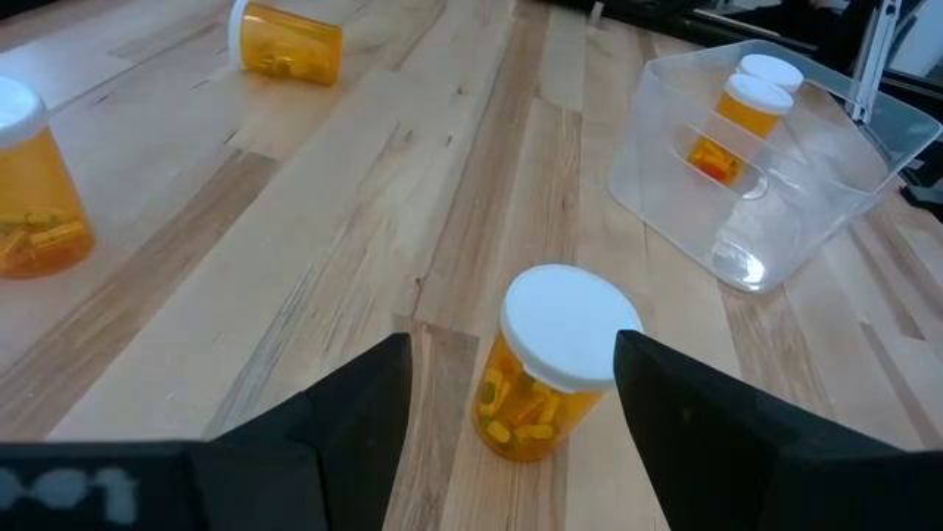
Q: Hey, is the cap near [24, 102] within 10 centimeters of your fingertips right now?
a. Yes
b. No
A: b.
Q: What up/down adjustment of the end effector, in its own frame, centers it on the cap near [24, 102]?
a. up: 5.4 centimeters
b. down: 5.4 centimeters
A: a.
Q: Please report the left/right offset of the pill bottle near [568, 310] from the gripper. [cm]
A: right: 2.0 centimeters
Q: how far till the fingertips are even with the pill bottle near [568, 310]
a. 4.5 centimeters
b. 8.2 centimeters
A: a.
